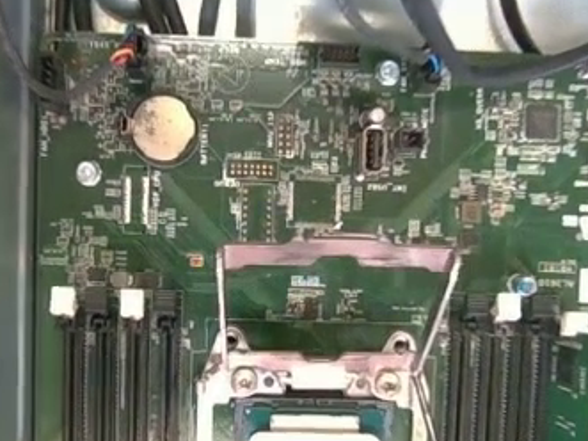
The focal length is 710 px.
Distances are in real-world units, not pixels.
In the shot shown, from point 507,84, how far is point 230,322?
11.6 cm

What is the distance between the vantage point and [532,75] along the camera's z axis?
23.0cm

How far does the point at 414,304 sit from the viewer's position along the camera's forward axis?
23.2cm

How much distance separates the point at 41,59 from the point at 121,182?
43 mm

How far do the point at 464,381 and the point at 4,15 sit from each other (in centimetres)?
17.6

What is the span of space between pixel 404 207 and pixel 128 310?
9.5 cm

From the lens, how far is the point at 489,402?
0.23 meters

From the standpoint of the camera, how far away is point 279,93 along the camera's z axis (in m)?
0.23

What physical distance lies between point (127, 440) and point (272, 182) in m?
0.10

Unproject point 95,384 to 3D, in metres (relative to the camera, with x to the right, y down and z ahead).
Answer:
(-0.064, 0.053, 0.221)

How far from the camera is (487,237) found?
0.23m

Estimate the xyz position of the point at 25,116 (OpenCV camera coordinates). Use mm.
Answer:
(-83, -32, 221)

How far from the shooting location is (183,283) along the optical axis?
22.8 centimetres

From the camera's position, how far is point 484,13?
252mm

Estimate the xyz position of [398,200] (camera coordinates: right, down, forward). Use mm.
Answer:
(34, -6, 234)

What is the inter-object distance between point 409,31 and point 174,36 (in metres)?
0.08

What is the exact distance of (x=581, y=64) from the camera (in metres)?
0.24

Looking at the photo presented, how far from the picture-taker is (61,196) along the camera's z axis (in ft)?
0.74
